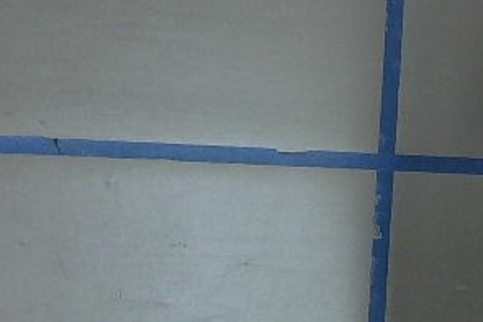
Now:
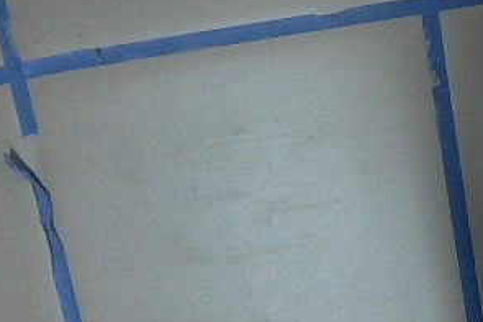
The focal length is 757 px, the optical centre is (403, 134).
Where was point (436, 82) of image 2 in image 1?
[378, 236]
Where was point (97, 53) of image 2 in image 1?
[54, 142]
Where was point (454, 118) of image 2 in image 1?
[388, 273]
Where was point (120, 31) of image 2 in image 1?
[81, 127]
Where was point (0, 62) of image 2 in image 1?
out of view
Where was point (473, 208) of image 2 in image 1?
out of view
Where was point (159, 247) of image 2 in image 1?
out of view
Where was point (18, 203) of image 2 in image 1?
out of view
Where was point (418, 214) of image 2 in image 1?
out of view
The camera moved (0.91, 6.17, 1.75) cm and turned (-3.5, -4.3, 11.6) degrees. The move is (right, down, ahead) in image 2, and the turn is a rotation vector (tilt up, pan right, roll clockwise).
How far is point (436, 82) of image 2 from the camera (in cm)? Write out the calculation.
In image 1: (378, 236)
Lens distortion: small
Without the rotation = (378, 236) rotated by (3.5, 4.3, -11.6) degrees = (451, 187)
Disparity in y = 187 − 82 = 105 px
Pixels from centre = 187 − 134 = 53 px
Depth = (focal length × move down − pixels from centre × move ahead) / disparity = (757 × 6.17 − 53 × 1.75) / 105 = (4670.69 − 92.75) / 105 = 4577.94 / 105 = 43.6 cm
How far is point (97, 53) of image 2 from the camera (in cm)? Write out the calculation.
In image 1: (54, 142)
Lens distortion: small
Without the rotation = (54, 142) rotated by (3.5, 4.3, -11.6) degrees = (125, 159)
Disparity in y = 159 − 53 = 106 px
Pixels from centre = 159 − 134 = 25 px
Depth = (focal length × move down − pixels from centre × move ahead) / disparity = (757 × 6.17 − 25 × 1.75) / 106 = (4670.69 − 43.75) / 106 = 4626.94 / 106 = 43.7 cm
